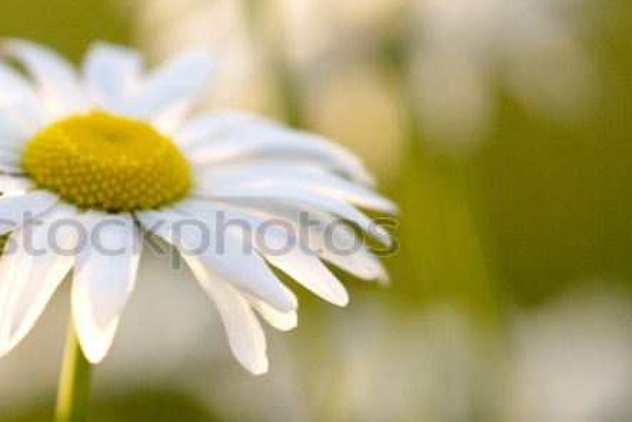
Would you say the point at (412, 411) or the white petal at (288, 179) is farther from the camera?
the point at (412, 411)
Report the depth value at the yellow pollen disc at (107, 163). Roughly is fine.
15 cm
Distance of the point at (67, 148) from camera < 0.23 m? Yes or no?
yes
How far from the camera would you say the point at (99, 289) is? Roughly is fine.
14 cm
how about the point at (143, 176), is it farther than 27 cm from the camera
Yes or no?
no
